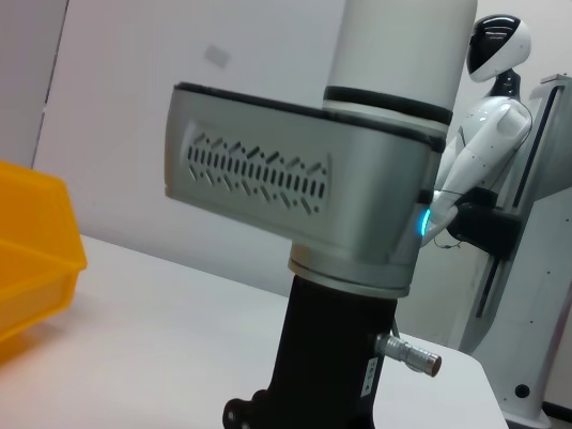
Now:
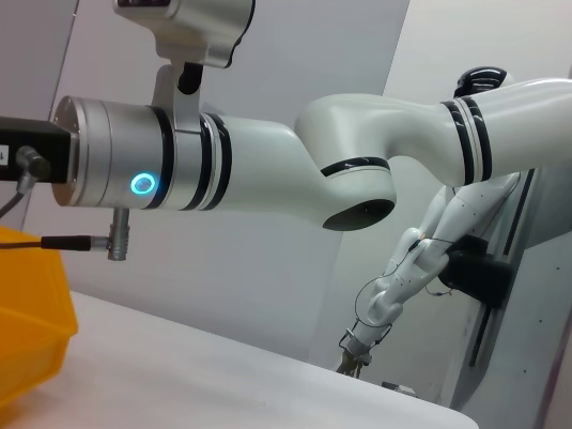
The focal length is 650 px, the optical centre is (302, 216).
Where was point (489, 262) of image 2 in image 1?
[498, 214]
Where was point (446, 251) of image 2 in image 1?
[455, 203]
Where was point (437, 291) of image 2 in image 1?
[446, 244]
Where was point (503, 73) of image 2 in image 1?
[516, 21]
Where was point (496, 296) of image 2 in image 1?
[504, 248]
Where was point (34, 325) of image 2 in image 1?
[44, 260]
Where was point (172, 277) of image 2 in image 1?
[180, 222]
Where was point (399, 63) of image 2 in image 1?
hidden
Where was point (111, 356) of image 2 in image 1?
[121, 295]
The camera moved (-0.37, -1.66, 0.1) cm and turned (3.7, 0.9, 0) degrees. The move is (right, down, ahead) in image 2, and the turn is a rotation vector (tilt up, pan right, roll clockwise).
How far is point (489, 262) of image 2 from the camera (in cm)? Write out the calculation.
Same point in image 1: (498, 214)
Lens distortion: small
Corrected for the turn = (498, 214) rotated by (-3.7, -0.9, 0) degrees = (487, 256)
Shift in y = 256 - 262 = -6 px, too small to triangulate
Depth by eye ≈ 196.4 cm
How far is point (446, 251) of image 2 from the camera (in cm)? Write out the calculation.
Same point in image 1: (455, 203)
Lens distortion: small
Corrected for the turn = (455, 203) rotated by (-3.7, -0.9, 0) degrees = (444, 245)
Shift in y = 245 - 251 = -6 px, too small to triangulate
Depth by eye ≈ 190.0 cm
